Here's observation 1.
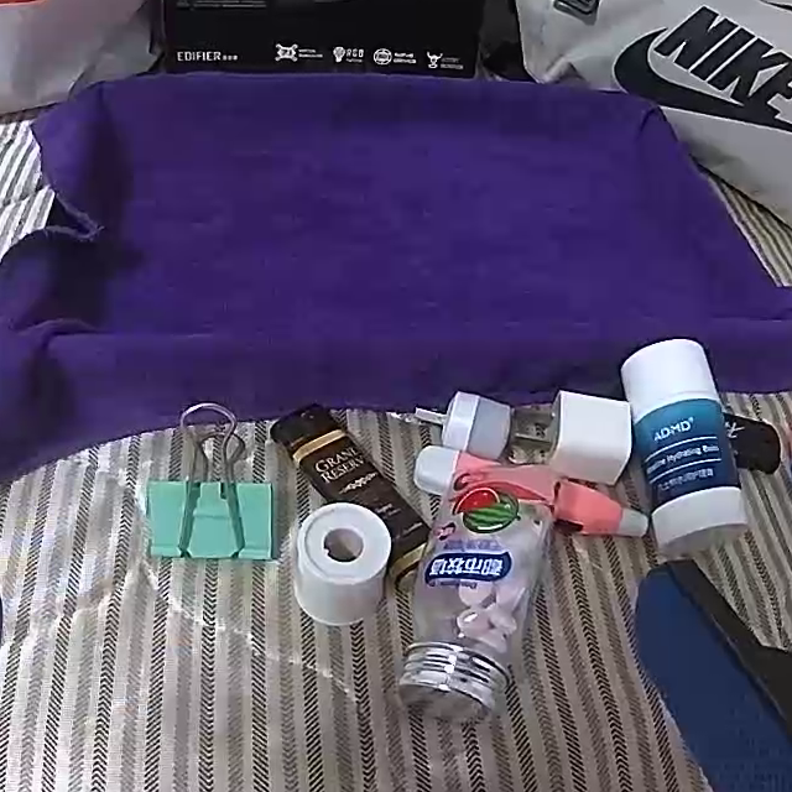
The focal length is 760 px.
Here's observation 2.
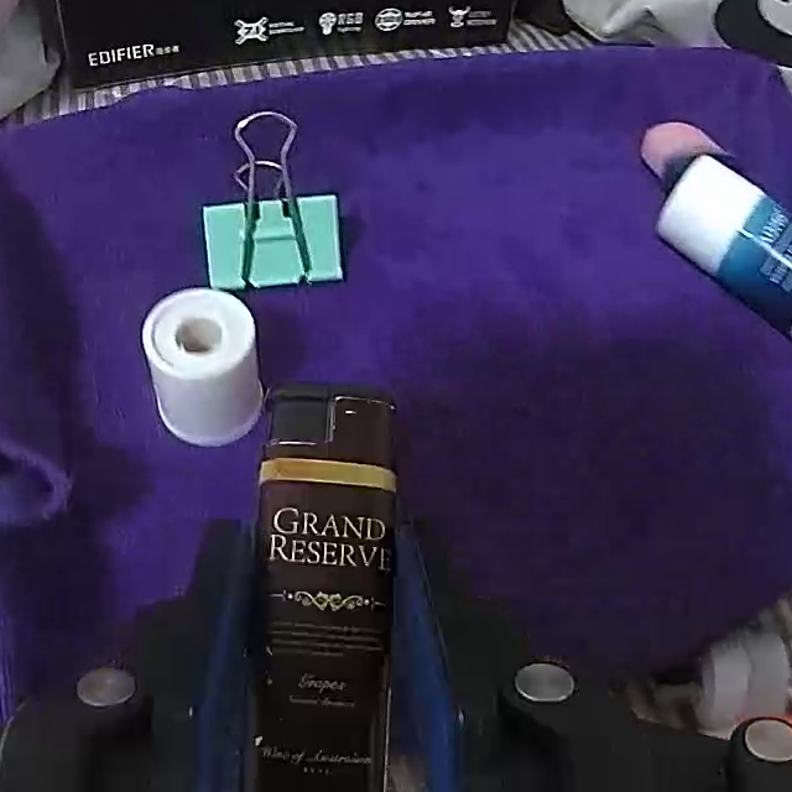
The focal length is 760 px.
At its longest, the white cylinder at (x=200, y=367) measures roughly 4.3 cm.
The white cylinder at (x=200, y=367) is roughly 2.8 cm across.
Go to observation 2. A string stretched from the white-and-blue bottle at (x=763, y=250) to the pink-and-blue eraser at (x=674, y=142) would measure 7.0 cm.
